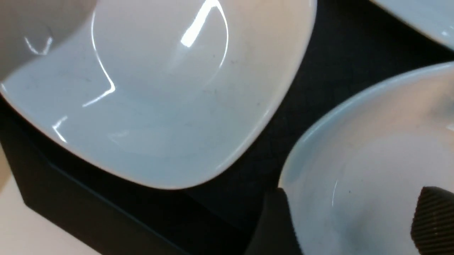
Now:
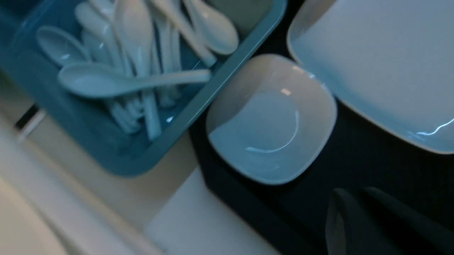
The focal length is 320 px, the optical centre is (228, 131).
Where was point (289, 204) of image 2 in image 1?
[212, 214]
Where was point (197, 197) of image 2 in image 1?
[26, 213]
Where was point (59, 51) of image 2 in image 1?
out of view
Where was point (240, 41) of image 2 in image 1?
out of view
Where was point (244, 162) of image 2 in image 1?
[92, 148]
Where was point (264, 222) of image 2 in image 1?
out of view
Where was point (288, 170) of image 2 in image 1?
[193, 162]
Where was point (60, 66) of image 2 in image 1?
out of view
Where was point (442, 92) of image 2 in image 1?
out of view
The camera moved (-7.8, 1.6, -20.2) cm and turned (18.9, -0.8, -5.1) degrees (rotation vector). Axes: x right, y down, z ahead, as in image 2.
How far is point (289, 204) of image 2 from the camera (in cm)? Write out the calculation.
Same point in image 1: (212, 214)
Lens distortion: small
Corrected for the turn = (212, 214) rotated by (-18.9, 0.8, 5.1) degrees = (201, 340)
Disparity in y = 340 - 204 = 136 px
Pixels from centre = 340 - 131 = 209 px
Depth = (focal length · move down - pixels from centre · move ahead) / disparity = (320 · 1.6 - 209 · (-20.2)) / 136 = (512 - (-4221.8)) / 136 = 4733.8 / 136 = 34.8 cm
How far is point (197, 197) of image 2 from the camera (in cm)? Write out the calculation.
Same point in image 1: (26, 213)
Lens distortion: small
Corrected for the turn = (26, 213) rotated by (-18.9, 0.8, 5.1) degrees = (-9, 317)
Disparity in x = -9 - 197 = -206 px
Pixels from centre = -9 - 228 = -237 px
Depth = (focal length · move right - pixels from centre · move ahead) / disparity = (320 · (-7.8) - (-237) · (-20.2)) / (-206) = (-2496 - 4787.4) / (-206) = -7283.4 / (-206) = 35.4 cm
